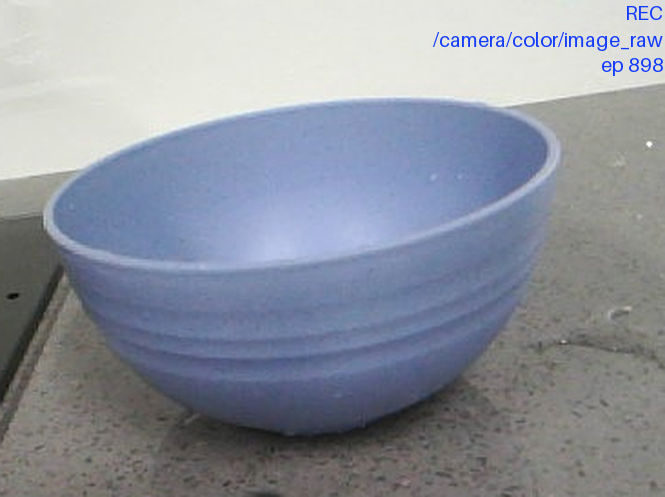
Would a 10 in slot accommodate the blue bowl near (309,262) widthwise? yes
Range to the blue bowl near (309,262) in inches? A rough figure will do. 8
